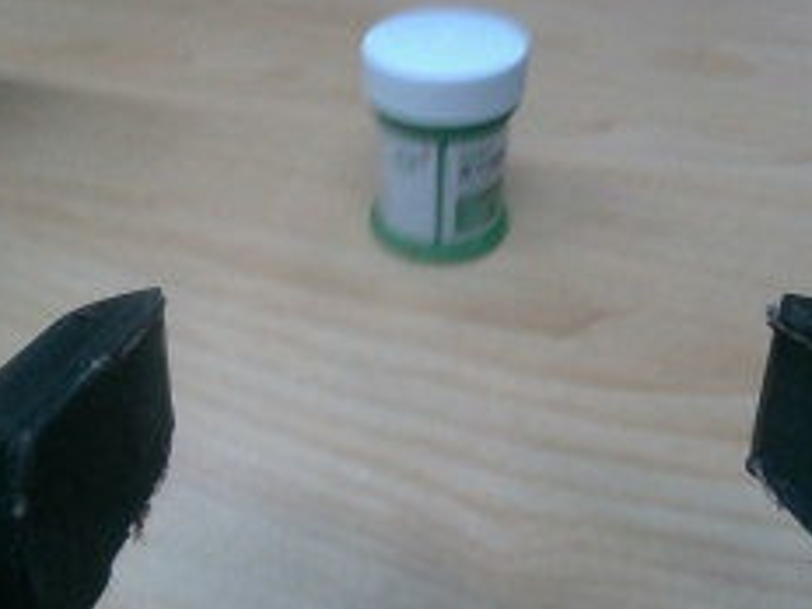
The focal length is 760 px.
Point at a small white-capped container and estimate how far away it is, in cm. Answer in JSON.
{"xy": [442, 50], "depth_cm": 18.1}
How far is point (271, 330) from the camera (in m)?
0.188
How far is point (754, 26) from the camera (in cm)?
32.4
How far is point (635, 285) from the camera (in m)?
0.199
